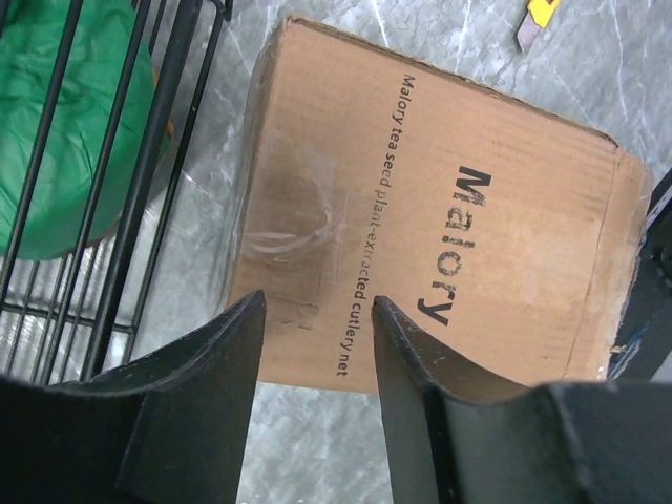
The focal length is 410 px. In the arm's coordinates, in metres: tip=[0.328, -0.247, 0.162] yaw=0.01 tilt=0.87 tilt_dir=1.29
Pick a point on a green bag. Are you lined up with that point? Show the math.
Green bag: pixel (34, 28)
Going straight down, the gripper lands at: (291, 286)
Offset right in the picture ~ -0.090 m
Offset up in the picture ~ 0.089 m
Picture right, in the arm's axes = (cos(yaw), sin(yaw)) = (cos(0.01), sin(0.01)) = (1.000, 0.010)
Picture up, in the arm's axes = (-sin(yaw), cos(yaw)) = (-0.010, 1.000)
Move = offset right * picture right + offset up * picture up = -0.090 * (1.000, 0.010) + 0.089 * (-0.010, 1.000) = (-0.091, 0.088) m
New position = tip + move = (0.328, -0.247) + (-0.091, 0.088) = (0.237, -0.159) m
Distance to move = sqrt((-0.091)**2 + 0.088**2) = 0.127 m
Lined up (within 0.02 m)? 0.127 >= 0.02, so no
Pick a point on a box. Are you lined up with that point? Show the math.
Box: pixel (406, 183)
Going straight down, the gripper lands at: (291, 286)
Offset right in the picture ~ 0.058 m
Offset up in the picture ~ 0.050 m
Picture right, in the arm's axes = (cos(yaw), sin(yaw)) = (cos(0.01), sin(0.01)) = (1.000, 0.010)
Picture up, in the arm's axes = (-sin(yaw), cos(yaw)) = (-0.010, 1.000)
Move = offset right * picture right + offset up * picture up = 0.058 * (1.000, 0.010) + 0.050 * (-0.010, 1.000) = (0.058, 0.051) m
New position = tip + move = (0.328, -0.247) + (0.058, 0.051) = (0.386, -0.196) m
Distance to move = sqrt(0.058**2 + 0.051**2) = 0.077 m
Lined up (within 0.02 m)? 0.077 >= 0.02, so no
